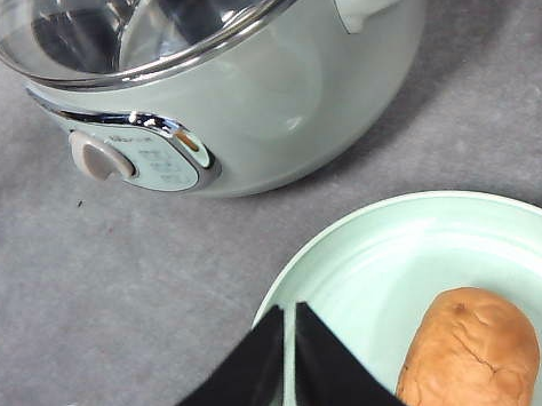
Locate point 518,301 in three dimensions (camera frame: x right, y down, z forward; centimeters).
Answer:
(12.4, 4.9, 25.6)

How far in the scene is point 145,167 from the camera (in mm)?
286

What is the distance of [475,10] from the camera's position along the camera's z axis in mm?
345

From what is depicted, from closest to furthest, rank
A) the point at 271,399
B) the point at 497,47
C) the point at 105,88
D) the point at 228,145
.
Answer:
the point at 271,399 < the point at 105,88 < the point at 228,145 < the point at 497,47

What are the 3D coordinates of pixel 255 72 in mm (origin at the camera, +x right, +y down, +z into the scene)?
(-7, -60, 238)

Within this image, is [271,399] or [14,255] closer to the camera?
[271,399]

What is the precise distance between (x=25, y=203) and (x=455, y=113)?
0.338 metres

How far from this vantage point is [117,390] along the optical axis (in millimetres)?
324

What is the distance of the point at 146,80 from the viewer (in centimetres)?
23.6

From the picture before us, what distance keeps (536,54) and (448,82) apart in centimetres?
5.3

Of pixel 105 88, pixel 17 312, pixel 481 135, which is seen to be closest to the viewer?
pixel 105 88

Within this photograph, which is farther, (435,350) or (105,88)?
(105,88)

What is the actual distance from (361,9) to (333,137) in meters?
0.079

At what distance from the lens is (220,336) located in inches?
12.36

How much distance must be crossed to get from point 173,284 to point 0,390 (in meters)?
0.139

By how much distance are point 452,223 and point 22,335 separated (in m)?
0.299

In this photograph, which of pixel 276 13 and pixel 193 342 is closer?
pixel 276 13

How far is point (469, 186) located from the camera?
0.295 metres

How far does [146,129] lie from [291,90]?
7.3 cm

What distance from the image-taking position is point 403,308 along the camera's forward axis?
0.276 meters

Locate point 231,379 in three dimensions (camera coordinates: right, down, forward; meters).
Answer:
(-0.007, 0.030, 0.088)

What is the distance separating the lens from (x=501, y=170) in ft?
0.957

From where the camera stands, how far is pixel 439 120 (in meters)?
0.320
